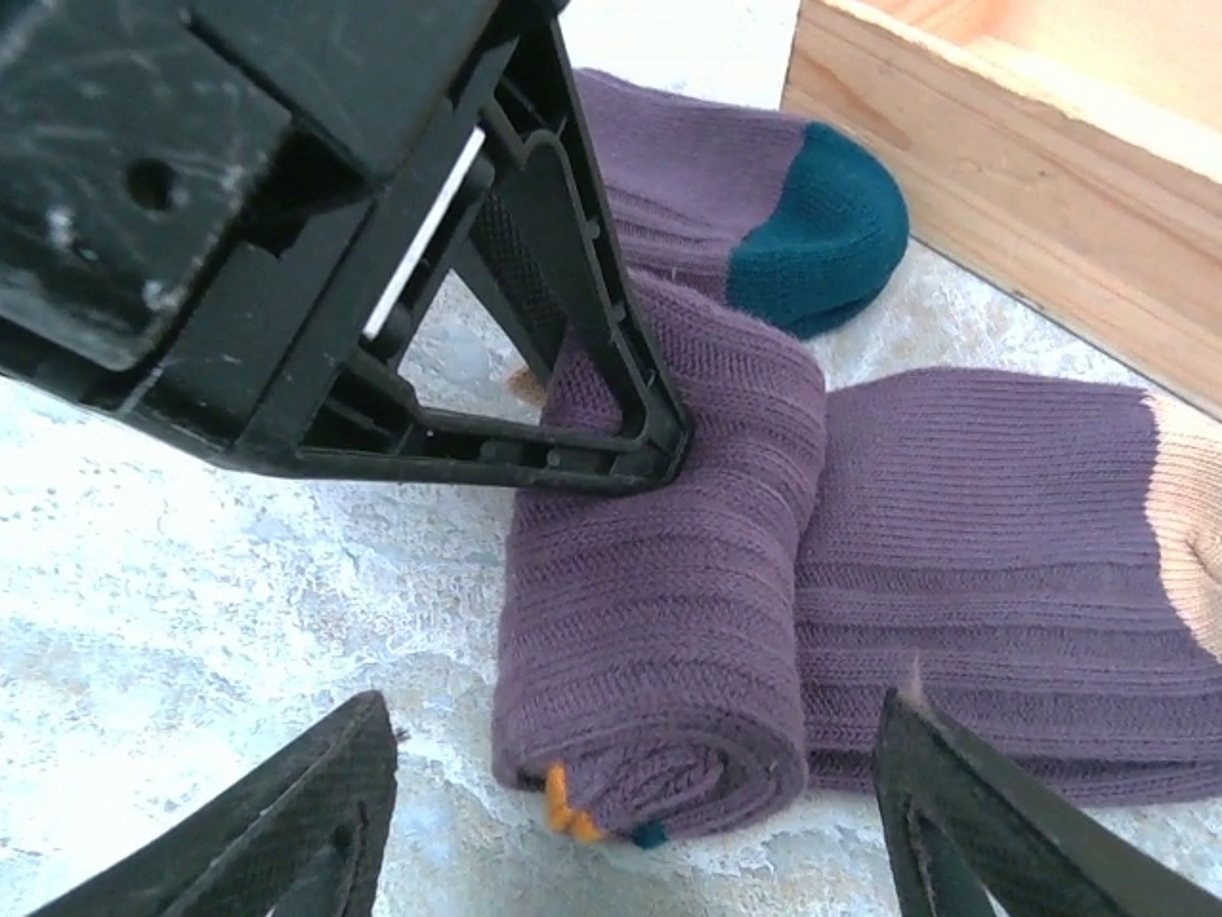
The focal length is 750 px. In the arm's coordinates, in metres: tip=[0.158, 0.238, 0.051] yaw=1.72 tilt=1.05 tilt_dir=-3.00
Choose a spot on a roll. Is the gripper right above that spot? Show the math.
Roll: pixel (650, 614)
Where the gripper would land: (632, 770)
Gap right in the picture ≈ 0.002 m
Gap up in the picture ≈ 0.023 m
Picture right, in the arm's axes = (cos(yaw), sin(yaw)) = (cos(1.72), sin(1.72)) = (-0.149, 0.989)
Picture up, in the arm's axes = (-sin(yaw), cos(yaw)) = (-0.989, -0.149)
Move = gap right · picture right + gap up · picture up = 0.002 · (-0.149, 0.989) + 0.023 · (-0.989, -0.149) = (-0.023, -0.001) m
New position = tip + move = (0.158, 0.238) + (-0.023, -0.001) = (0.135, 0.237) m
Length of the move = √((-0.023)² + (-0.001)²) = 0.023 m
Lined up (within 0.02 m)? 0.023 ≥ 0.02, so no
